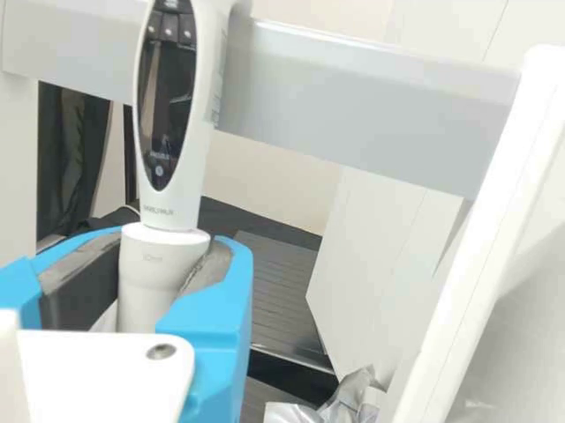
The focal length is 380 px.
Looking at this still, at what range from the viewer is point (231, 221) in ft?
3.488

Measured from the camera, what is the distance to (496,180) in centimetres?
15.0

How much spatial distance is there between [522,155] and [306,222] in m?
0.977

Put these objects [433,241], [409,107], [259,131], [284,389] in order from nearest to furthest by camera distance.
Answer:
[409,107], [259,131], [433,241], [284,389]

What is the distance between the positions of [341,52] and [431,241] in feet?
0.591

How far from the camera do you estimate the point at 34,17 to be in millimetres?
202

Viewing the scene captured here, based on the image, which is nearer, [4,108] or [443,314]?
[443,314]

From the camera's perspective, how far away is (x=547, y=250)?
208 millimetres

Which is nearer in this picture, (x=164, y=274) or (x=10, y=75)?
(x=164, y=274)

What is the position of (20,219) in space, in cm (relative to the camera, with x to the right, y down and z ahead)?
(-17.3, 0.6, 25.4)

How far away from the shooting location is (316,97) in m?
0.166

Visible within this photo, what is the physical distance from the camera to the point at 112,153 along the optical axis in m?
1.462

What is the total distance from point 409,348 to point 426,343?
0.018m

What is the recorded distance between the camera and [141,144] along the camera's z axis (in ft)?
0.367

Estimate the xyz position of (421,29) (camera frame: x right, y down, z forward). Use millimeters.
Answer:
(112, -152, 323)

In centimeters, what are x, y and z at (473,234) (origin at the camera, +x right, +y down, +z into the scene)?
(7.5, 1.0, 15.6)

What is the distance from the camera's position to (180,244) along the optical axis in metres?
0.112

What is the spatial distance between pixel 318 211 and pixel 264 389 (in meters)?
0.681

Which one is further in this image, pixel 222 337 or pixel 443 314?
pixel 443 314

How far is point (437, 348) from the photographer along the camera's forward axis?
0.166 meters

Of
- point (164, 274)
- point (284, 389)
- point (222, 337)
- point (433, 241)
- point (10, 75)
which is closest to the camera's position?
point (222, 337)

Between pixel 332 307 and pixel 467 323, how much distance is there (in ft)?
0.964

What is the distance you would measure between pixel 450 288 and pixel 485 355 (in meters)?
0.120
